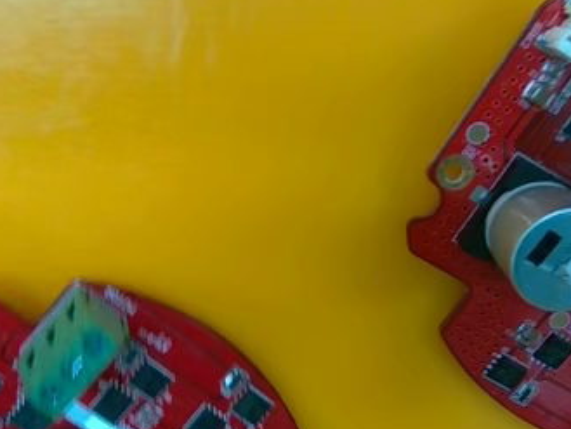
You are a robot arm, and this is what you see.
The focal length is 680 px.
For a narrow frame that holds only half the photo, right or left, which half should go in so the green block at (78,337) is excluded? right
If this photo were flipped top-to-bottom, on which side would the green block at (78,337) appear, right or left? left
